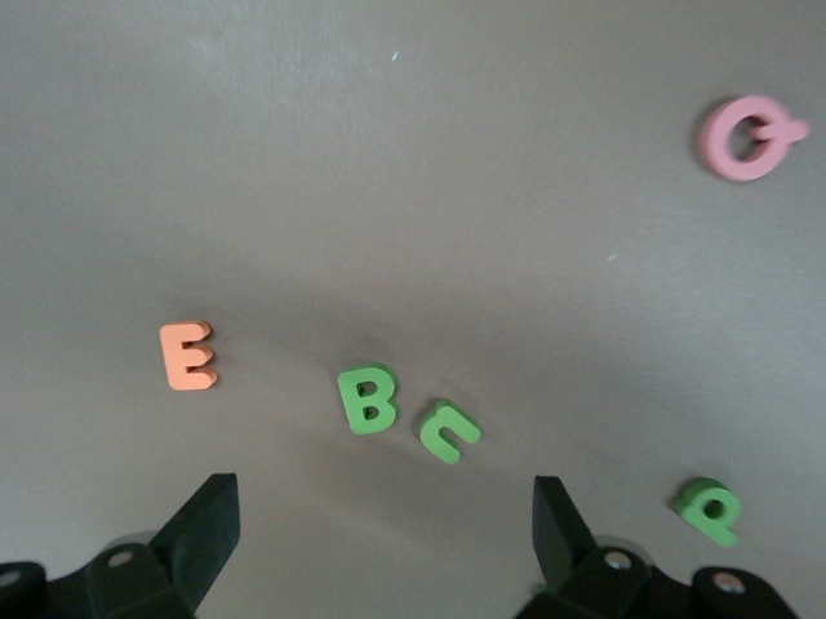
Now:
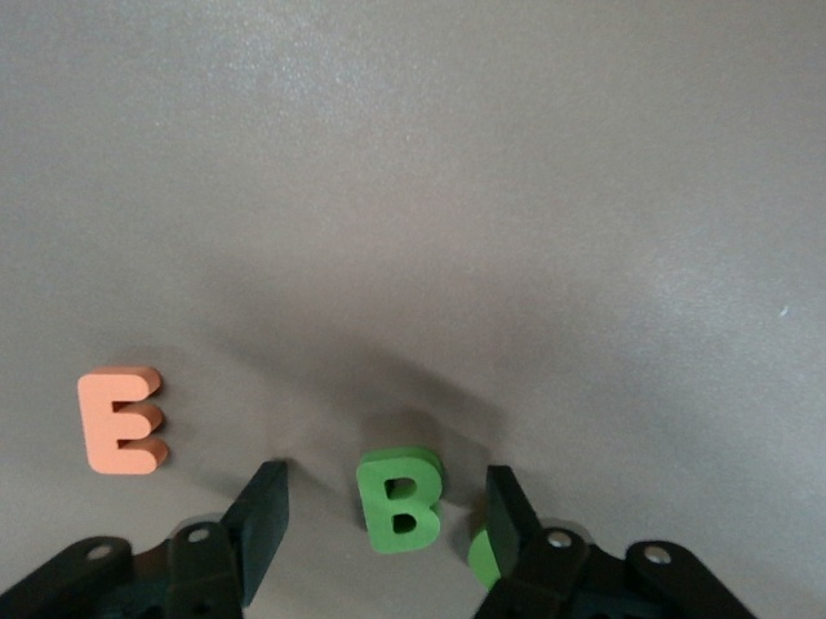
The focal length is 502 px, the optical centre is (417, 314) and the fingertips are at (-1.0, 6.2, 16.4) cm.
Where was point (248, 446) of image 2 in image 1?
[268, 369]
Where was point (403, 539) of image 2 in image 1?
[371, 423]
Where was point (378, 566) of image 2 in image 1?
[358, 446]
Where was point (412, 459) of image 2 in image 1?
[374, 369]
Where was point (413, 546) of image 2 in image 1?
[378, 428]
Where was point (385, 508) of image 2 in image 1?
[357, 403]
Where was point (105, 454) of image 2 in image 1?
[178, 376]
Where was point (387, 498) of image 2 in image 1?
[358, 396]
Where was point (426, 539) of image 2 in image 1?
[387, 423]
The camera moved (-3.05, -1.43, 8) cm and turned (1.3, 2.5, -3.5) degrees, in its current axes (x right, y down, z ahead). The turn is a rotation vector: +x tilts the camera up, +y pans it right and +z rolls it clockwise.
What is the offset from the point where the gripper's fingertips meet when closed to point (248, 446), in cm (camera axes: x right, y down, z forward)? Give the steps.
Match in image 1: (268, 369)
Lens distortion: small
Without the rotation = (268, 369) rotated by (-1.3, -2.5, 3.5) degrees = (240, 371)
Shift in y = 371 - 446 = -75 px
Pixels from centre = 371 - 314 = 57 px
Depth = (focal length · move down - pixels from centre · move ahead) / shift = (502 · (-1.43) - 57 · 8) / (-75) = (-717.86 - 456) / (-75) = -1173.86 / (-75) = 15.7 cm
Right of the camera = (x - centre x) · depth / focal length = (248 - 417) · 15.7 / 502 = -5.3 cm
Down from the camera = (y - centre y) · depth / focal length = (446 - 314) · 15.7 / 502 = 4.1 cm
From the fingertips = (right, down, depth) - fingertips = (-5.3, 4.1, 15.7) - (-1.0, 6.2, 16.4) = (-4.3, -2.1, -0.7) cm
Between the fingers? no
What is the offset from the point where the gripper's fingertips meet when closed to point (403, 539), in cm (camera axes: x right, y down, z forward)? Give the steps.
Match in image 1: (371, 423)
Lens distortion: small
Without the rotation = (371, 423) rotated by (-1.3, -2.5, 3.5) degrees = (342, 432)
Shift in y = 432 - 539 = -107 px
Pixels from centre = 432 - 314 = 118 px
Depth = (focal length · move down - pixels from centre · move ahead) / shift = (502 · (-1.43) - 118 · 8) / (-107) = (-717.86 - 944) / (-107) = -1661.86 / (-107) = 15.5 cm
Right of the camera = (x - centre x) · depth / focal length = (403 - 417) · 15.5 / 502 = -0.4 cm
Down from the camera = (y - centre y) · depth / focal length = (539 - 314) · 15.5 / 502 = 6.9 cm
From the fingertips = (right, down, depth) - fingertips = (-0.4, 6.9, 15.5) - (-1.0, 6.2, 16.4) = (0.6, 0.7, -0.9) cm
Between the fingers? yes
